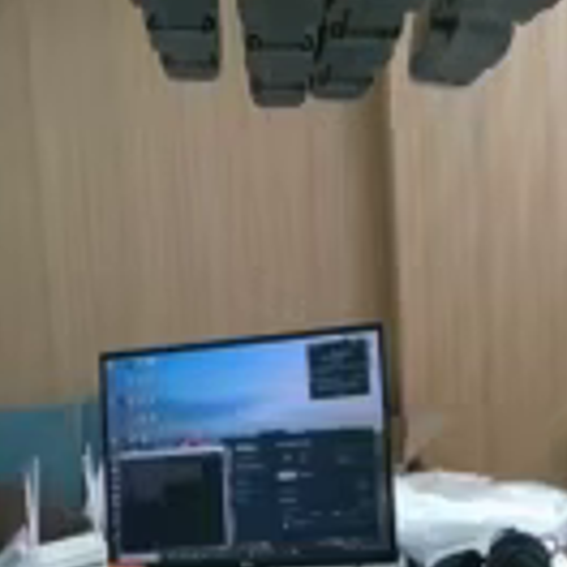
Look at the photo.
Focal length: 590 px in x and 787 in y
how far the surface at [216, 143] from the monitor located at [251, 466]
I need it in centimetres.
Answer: 188.5 cm
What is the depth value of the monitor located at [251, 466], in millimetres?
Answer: 1082 mm
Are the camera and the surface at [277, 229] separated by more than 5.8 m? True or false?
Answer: False
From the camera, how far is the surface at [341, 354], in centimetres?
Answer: 108.2 cm
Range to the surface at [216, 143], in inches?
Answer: 110.0 in
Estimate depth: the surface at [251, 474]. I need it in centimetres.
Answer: 108.1 cm
